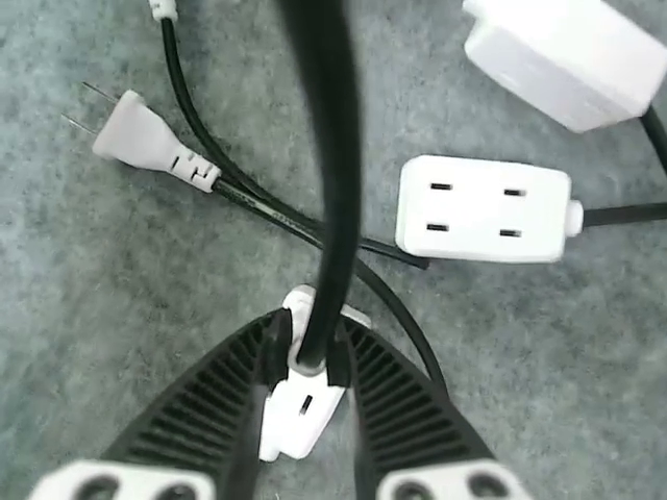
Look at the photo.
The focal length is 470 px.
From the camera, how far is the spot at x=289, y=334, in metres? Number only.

0.123

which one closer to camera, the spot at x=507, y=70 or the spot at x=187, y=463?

spot at x=187, y=463

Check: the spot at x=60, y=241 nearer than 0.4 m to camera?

Yes

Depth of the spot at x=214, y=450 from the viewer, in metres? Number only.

0.083

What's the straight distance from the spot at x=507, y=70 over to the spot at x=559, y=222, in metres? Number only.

0.048

